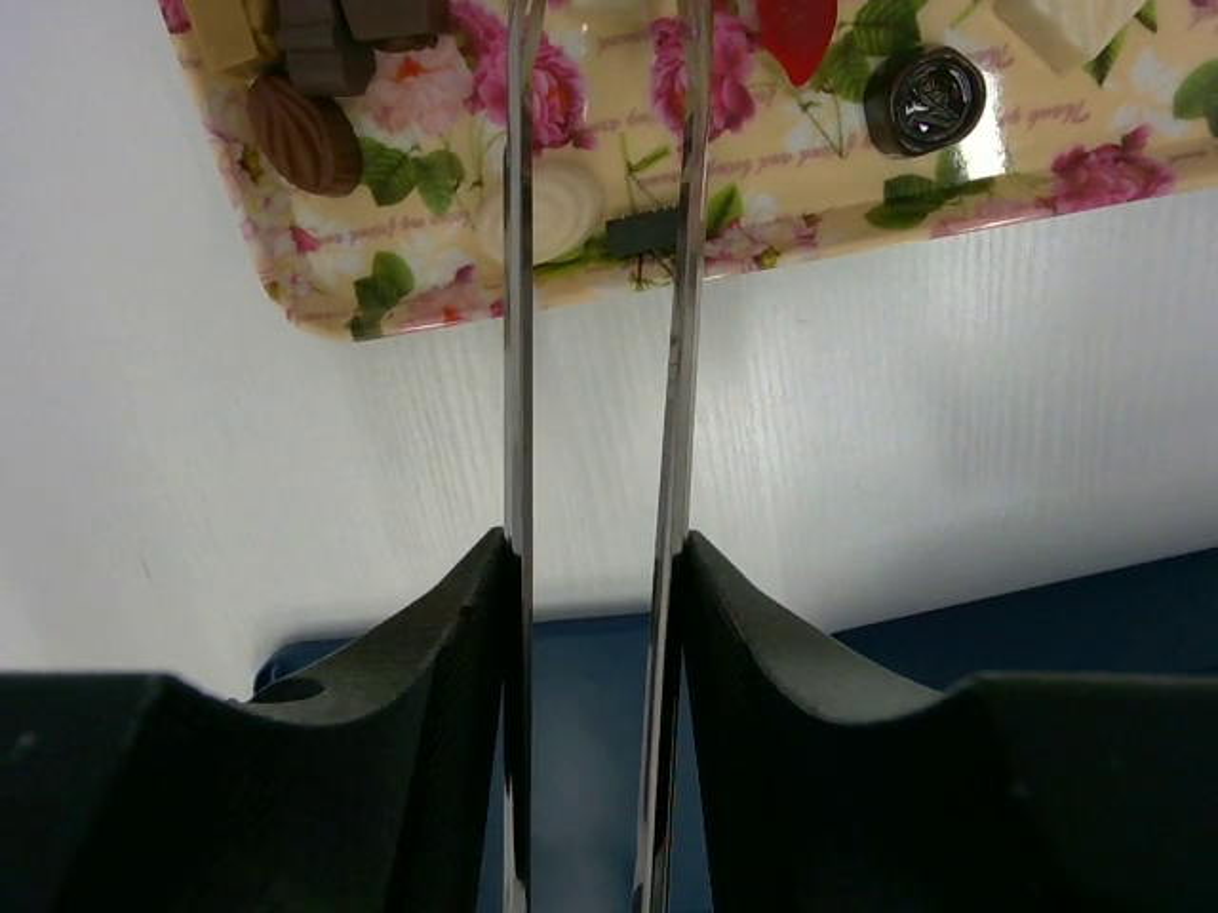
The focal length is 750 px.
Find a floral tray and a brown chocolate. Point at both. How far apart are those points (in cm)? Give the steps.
Floral tray: at (383, 261), depth ≈ 23.0 cm
Brown chocolate: at (307, 137), depth ≈ 20.3 cm
Difference in the image plane ≈ 3.0 cm
Depth difference = 23.0 - 20.3 = 2.7 cm
Straight-line distance = √(difference in the image plane² + depth difference²) = √(3.0² + 2.7²) = 4.0 cm
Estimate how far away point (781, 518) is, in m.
0.26
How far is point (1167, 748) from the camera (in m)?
0.03
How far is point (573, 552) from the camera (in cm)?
26.8
